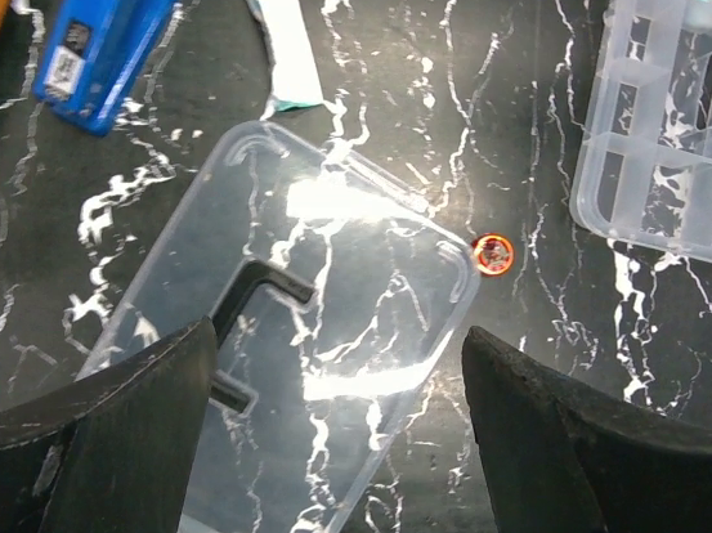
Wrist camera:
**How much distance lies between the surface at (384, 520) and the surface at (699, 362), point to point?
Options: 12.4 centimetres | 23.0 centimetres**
23.0 centimetres

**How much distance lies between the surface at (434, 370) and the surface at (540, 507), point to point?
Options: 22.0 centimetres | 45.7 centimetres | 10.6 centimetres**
22.0 centimetres

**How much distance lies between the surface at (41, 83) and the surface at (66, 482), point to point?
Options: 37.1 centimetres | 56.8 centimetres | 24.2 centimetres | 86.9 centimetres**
24.2 centimetres

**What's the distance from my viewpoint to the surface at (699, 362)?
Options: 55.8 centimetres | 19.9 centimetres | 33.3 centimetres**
33.3 centimetres

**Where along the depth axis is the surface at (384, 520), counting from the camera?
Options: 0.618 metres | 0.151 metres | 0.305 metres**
0.305 metres

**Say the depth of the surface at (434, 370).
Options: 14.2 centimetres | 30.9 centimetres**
30.9 centimetres

